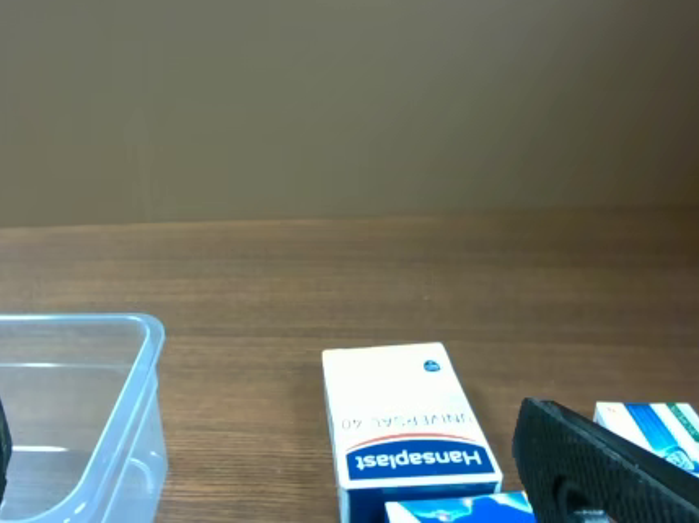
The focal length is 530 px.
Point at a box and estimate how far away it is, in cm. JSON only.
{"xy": [408, 442], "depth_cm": 27.9}
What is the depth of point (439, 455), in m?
0.271
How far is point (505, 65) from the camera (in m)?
0.549
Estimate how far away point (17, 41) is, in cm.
56.1
